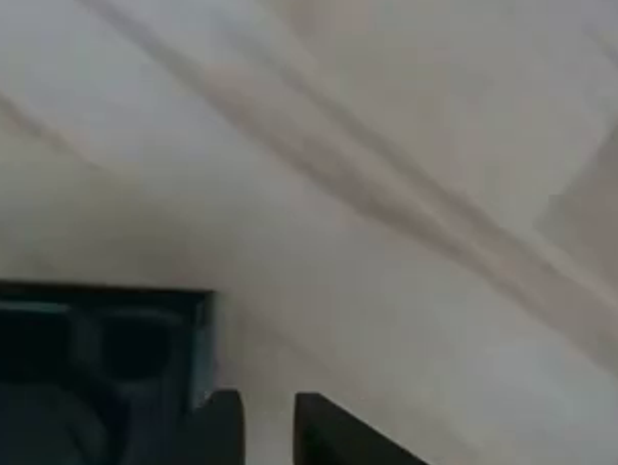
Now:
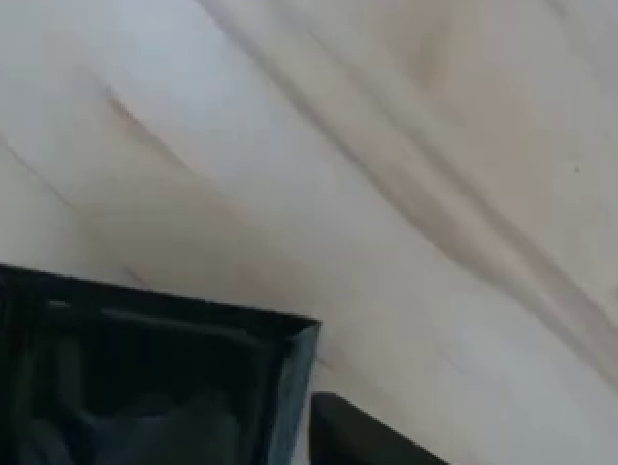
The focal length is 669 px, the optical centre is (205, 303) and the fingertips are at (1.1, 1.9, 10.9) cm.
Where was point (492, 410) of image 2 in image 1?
[420, 358]
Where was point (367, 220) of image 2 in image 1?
[265, 182]
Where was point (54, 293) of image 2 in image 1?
out of view
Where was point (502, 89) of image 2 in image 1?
[391, 31]
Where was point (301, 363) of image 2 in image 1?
[212, 328]
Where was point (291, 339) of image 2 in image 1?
[199, 307]
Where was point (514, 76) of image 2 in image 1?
[402, 17]
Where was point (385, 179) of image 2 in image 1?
[283, 140]
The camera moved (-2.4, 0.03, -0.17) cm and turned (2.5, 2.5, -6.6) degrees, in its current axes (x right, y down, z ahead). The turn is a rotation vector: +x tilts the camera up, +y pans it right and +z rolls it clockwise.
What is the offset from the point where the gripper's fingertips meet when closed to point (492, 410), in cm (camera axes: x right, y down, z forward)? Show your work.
In image 1: (420, 358)
Lens distortion: small
Without the rotation = (420, 358) rotated by (-2.5, -2.5, 6.6) degrees = (380, 409)
Parallax in x = 380 − 492 = -112 px
Pixels from centre = 380 − 205 = 175 px
Depth = (focal length × move right − pixels from centre × move ahead) / parallax = (669 × (-2.4) − 175 × (-0.17)) / (-112) = (-1605.6 − (-29.75)) / (-112) = -1575.85 / (-112) = 14.1 cm
Right of the camera = (x − centre x) × depth / focal length = (492 − 205) × 14.1 / 669 = 6.0 cm
Down from the camera = (y − centre y) × depth / focal length = (410 − 303) × 14.1 / 669 = 2.3 cm
Offset = (right, down, depth) − fingertips = (6.0, 2.3, 14.1) − (1.1, 1.9, 10.9) = (4.9, 0.4, 3.2) cm
Between the fingers? no
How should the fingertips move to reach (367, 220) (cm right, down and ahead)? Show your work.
In image 1: (265, 182)
Lens distortion: small
Without the rotation = (265, 182) rotated by (-2.5, -2.5, 6.6) degrees = (247, 218)
Parallax in x = 247 − 367 = -120 px
Pixels from centre = 247 − 205 = 42 px
Depth = (focal length × move right − pixels from centre × move ahead) / parallax = (669 × (-2.4) − 42 × (-0.17)) / (-120) = (-1605.6 − (-7.14)) / (-120) = -1598.46 / (-120) = 13.3 cm
Right of the camera = (x − centre x) × depth / focal length = (367 − 205) × 13.3 / 669 = 3.2 cm
Down from the camera = (y − centre y) × depth / focal length = (220 − 303) × 13.3 / 669 = -1.7 cm
Offset = (right, down, depth) − fingertips = (3.2, -1.7, 13.3) − (1.1, 1.9, 10.9) = (2.1, -3.6, 2.4) cm
Between the fingers? no
